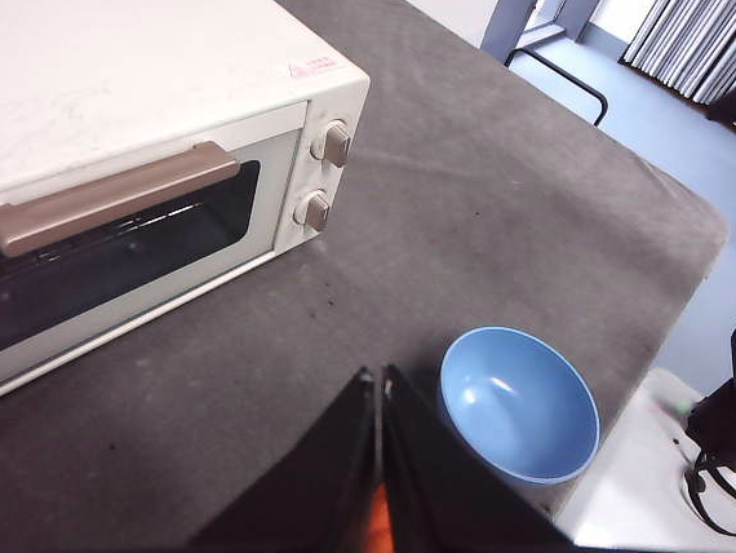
(1) With depth held fixed, what translation aligns the gripper with the steamer at (x=124, y=151)?
Solution: 5.5 in left and 0.2 in up to line up with the steamer at (x=124, y=151).
(2) Which way, and how far, should the hand shift sideways to be centered on the bowl at (x=521, y=405)?
Solution: For the bowl at (x=521, y=405): 4.9 in right.
(3) Quick check: fingertips to the bowl at (x=521, y=405), along the approach axis, how far?
Solution: 12.7 in more.
(4) how far forward must the claw go to be level with the steamer at (x=124, y=151)
Solution: Approximately 8.0 in.
